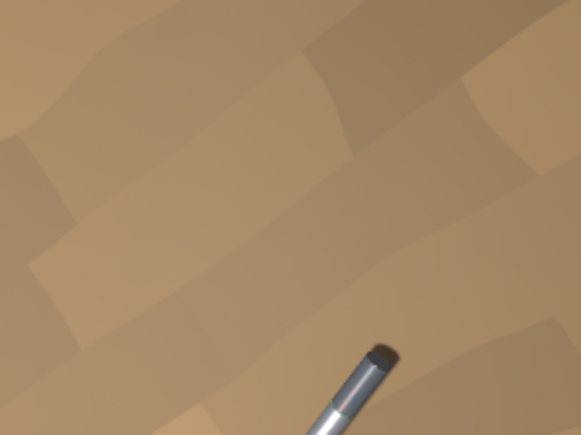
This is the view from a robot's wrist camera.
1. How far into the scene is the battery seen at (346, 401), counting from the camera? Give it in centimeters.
29.5 centimeters
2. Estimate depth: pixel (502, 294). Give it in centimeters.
27.9 centimeters
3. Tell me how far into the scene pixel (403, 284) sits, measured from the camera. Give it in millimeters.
289 millimeters
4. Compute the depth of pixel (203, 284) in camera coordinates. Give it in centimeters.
31.3 centimeters
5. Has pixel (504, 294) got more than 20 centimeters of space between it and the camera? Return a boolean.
true
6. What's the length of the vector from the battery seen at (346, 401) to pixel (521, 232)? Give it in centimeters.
8.9 centimeters
